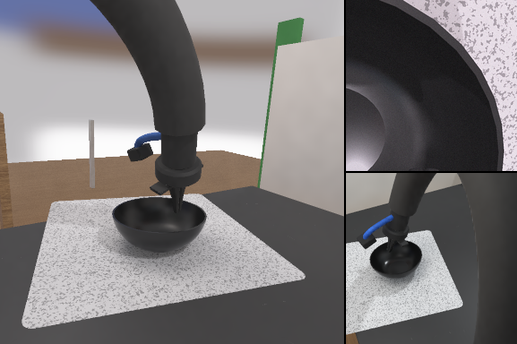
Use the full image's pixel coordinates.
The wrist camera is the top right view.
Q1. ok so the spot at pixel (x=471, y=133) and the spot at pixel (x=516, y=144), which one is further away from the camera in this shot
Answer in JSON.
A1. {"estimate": "spot at pixel (x=516, y=144)"}

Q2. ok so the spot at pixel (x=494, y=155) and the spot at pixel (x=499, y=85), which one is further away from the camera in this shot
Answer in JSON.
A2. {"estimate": "spot at pixel (x=499, y=85)"}

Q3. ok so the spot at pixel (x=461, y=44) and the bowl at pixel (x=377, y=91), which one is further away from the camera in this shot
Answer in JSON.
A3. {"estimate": "bowl at pixel (x=377, y=91)"}

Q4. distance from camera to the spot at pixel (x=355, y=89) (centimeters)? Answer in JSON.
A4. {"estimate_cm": 13.0}

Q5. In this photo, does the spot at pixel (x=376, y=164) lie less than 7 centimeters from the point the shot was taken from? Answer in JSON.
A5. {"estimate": false}

